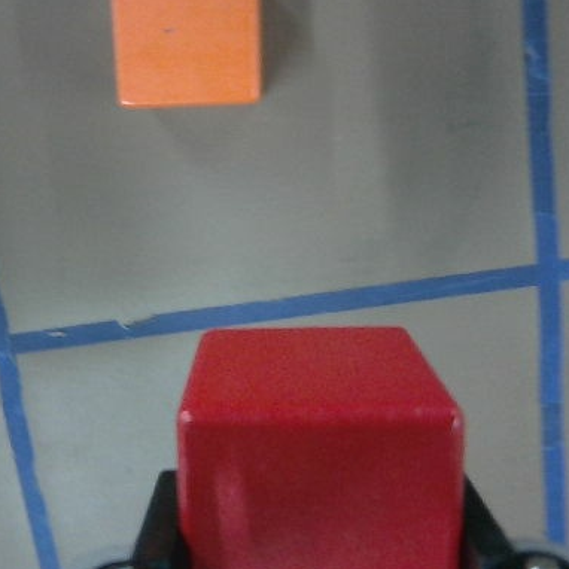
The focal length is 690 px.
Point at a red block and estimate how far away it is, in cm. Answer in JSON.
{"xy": [322, 434], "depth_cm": 11.9}
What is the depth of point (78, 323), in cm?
31.3
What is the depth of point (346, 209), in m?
0.297
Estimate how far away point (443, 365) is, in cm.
31.3
